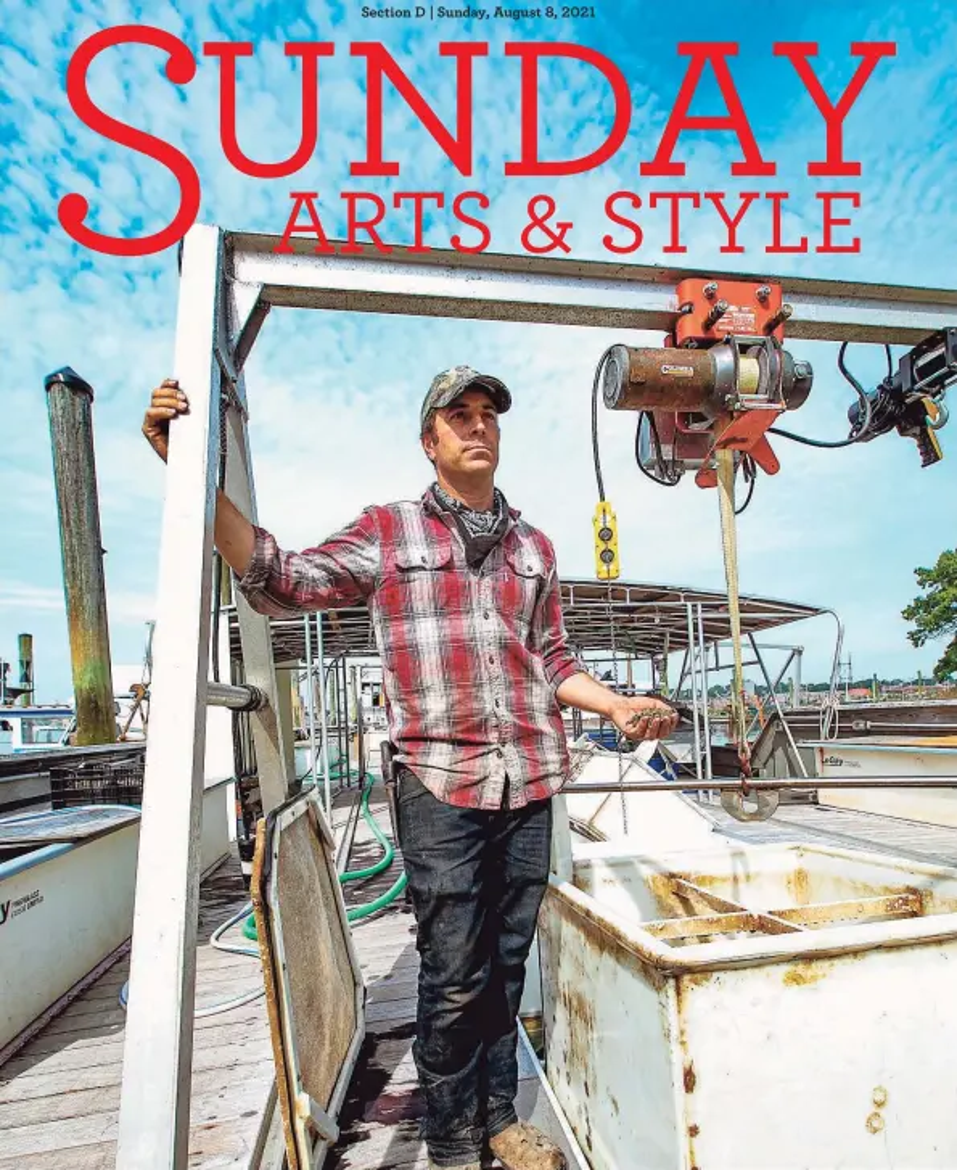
<question>How far are the orange hoist housing at 711,380 and the camouflage baseball cap at 459,387 from each other? Reply in plain English.</question>
<answer>I'd say 0.60 m.</answer>
<question>Relative to the camera, is the wire mesh basket at 97,782 nearer than the camouflage baseball cap at 459,387?</question>
<answer>No.</answer>
<question>From where this photo was taken, how far away is the orange hoist housing at 711,380? Reply in plain English.</question>
<answer>Estimated at 2.11 m.</answer>
<question>Along the viewing direction, how far away is the point at 805,313? Reply in plain English.</question>
<answer>Around 2.25 m.</answer>
<question>What's the depth to the point at 528,790? Reply in plain English.</question>
<answer>2.03 m.</answer>
<question>Camera distance of the point at 74,403? Reply in plain English.</question>
<answer>Its depth is about 6.91 m.</answer>
<question>Could you work out the distance between the point at 805,313 and the point at 666,369? Reply in plain English.</question>
<answer>The distance is about 0.44 m.</answer>
<question>Report the point-to-point distance between the point at 74,403 and the wire mesh basket at 97,782. Reply in plain English.</question>
<answer>It's about 3.40 m.</answer>
